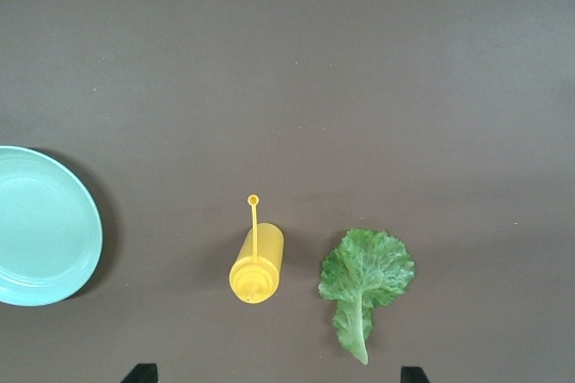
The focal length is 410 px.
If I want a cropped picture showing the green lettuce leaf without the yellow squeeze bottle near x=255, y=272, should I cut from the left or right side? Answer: left
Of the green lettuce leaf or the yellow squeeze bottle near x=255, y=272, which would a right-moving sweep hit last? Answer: the green lettuce leaf
